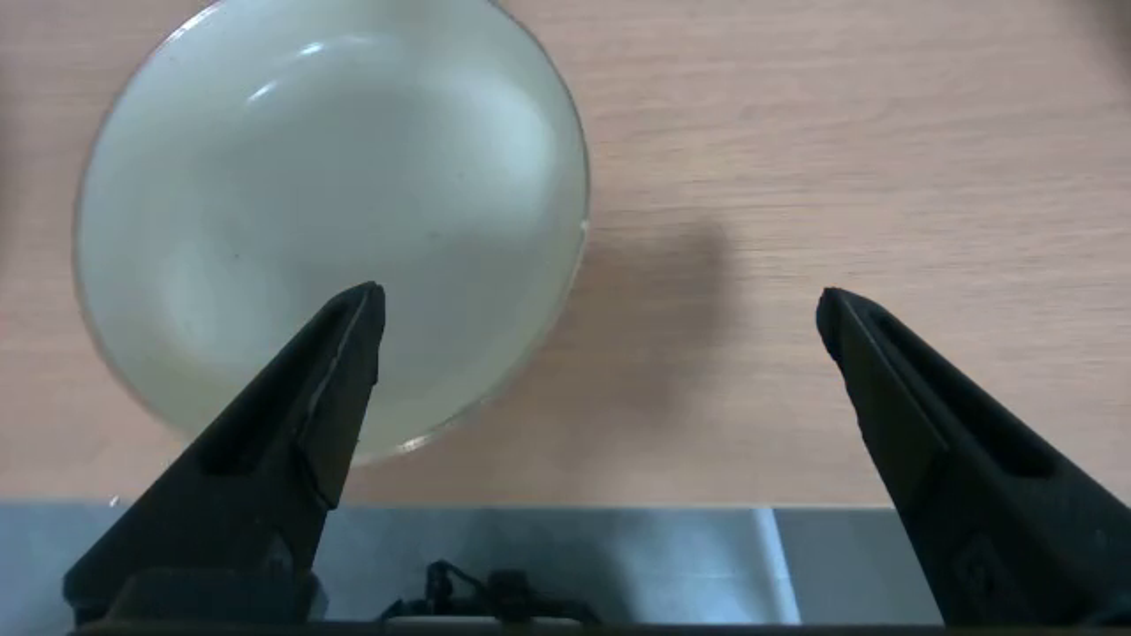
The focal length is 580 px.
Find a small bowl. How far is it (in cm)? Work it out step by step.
Location: (336, 230)
Endpoints: (75, 232), (585, 232)
Size in pixels = 585 - 75 = 510 px
Real size ~ 15.5 cm
Distance = focal length * real size / size in pixels = 580 * 15.5 / 510 = 17.6 cm
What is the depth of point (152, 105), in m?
0.187
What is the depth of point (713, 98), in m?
0.194
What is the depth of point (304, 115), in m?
0.205
